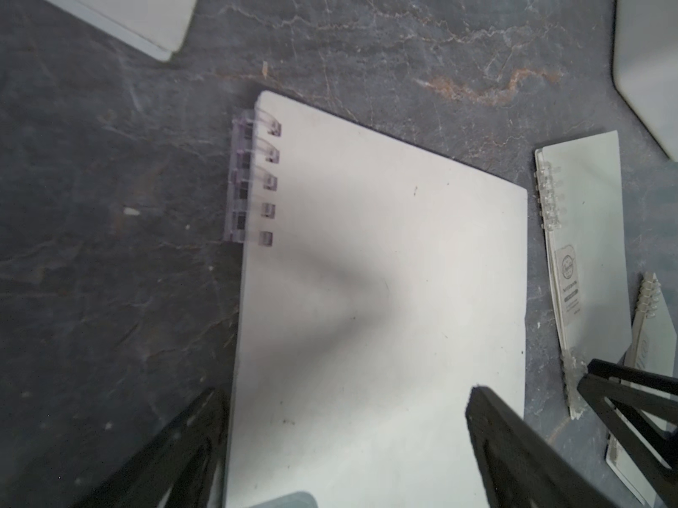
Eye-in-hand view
From which side of the photo should a sideways-moving cover start so that the smaller notebook at pixel x=652, y=350 stays visible longer than the labelled notebook at pixel x=381, y=233, right or left? Answer: left
Suppose the photo is turned upside down. Does the smaller notebook at pixel x=652, y=350 end up nearer the top than the labelled notebook at pixel x=381, y=233? Answer: yes
Swiping on a touchscreen showing this image from the smaller notebook at pixel x=652, y=350 straight over to the labelled notebook at pixel x=381, y=233, would the swipe go right or left? Answer: left
If a lamp at the camera lit two equally pale objects, which would get less light, the smaller notebook at pixel x=652, y=350 or the labelled notebook at pixel x=381, y=233? Answer: the smaller notebook
If someone said the labelled notebook at pixel x=381, y=233 is nearer the camera than the smaller notebook at pixel x=652, y=350, would they be wrong or right? Answer: right
